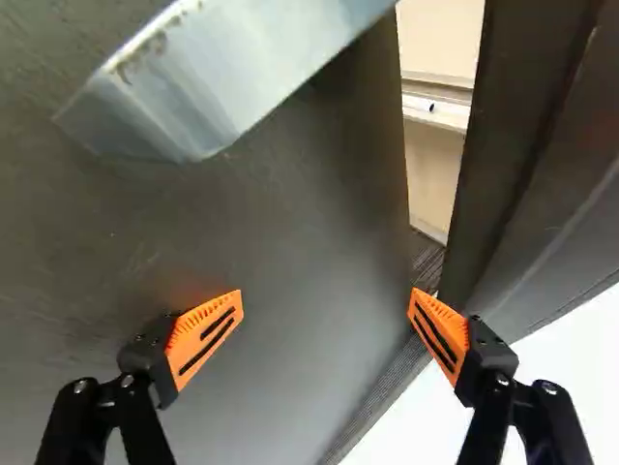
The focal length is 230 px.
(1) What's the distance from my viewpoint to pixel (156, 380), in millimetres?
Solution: about 104 mm
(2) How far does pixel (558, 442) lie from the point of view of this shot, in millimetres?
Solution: about 77 mm
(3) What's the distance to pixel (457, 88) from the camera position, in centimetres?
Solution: about 49.0 cm
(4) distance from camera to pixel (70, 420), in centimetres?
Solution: about 8.4 cm
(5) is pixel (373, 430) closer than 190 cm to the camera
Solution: yes
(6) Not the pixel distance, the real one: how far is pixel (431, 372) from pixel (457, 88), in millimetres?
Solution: about 883 mm
